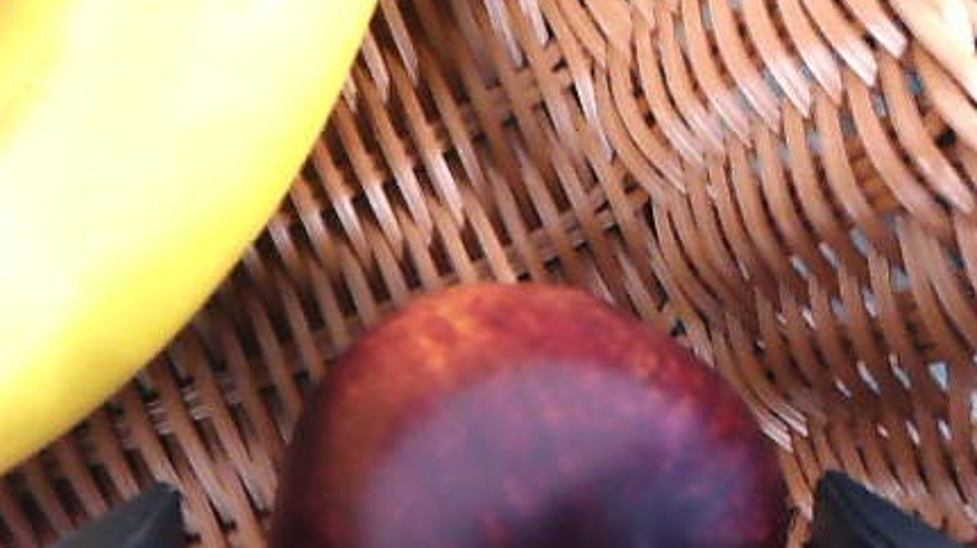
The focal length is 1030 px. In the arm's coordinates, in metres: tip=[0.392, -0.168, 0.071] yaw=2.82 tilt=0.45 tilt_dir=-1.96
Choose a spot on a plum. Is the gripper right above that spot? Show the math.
Plum: pixel (533, 542)
Where the gripper would land: (510, 506)
Offset right in the picture ~ 0.001 m
Offset up in the picture ~ 0.000 m
Picture right, in the arm's axes = (cos(yaw), sin(yaw)) = (cos(2.82), sin(2.82)) = (-0.949, 0.316)
Picture up, in the arm's axes = (-sin(yaw), cos(yaw)) = (-0.316, -0.949)
Move = offset right * picture right + offset up * picture up = 0.001 * (-0.949, 0.316) + 0.000 * (-0.316, -0.949) = (-0.001, 0.000) m
New position = tip + move = (0.392, -0.168) + (-0.001, 0.000) = (0.391, -0.168) m
Distance to move = sqrt((-0.001)**2 + 0.000**2) = 0.001 m
Lined up (within 0.02 m)? 0.001 < 0.02, so yes
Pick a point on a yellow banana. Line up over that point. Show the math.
Yellow banana: pixel (98, 98)
Where the gripper would land: (510, 506)
Offset right in the picture ~ -0.045 m
Offset up in the picture ~ 0.046 m
Picture right, in the arm's axes = (cos(yaw), sin(yaw)) = (cos(2.82), sin(2.82)) = (-0.949, 0.316)
Picture up, in the arm's axes = (-sin(yaw), cos(yaw)) = (-0.316, -0.949)
Move = offset right * picture right + offset up * picture up = -0.045 * (-0.949, 0.316) + 0.046 * (-0.316, -0.949) = (0.028, -0.058) m
New position = tip + move = (0.392, -0.168) + (0.028, -0.058) = (0.420, -0.226) m
Distance to move = sqrt(0.028**2 + (-0.058)**2) = 0.064 m
Lined up to begin with (within 0.02 m)? 0.064 >= 0.02, so no
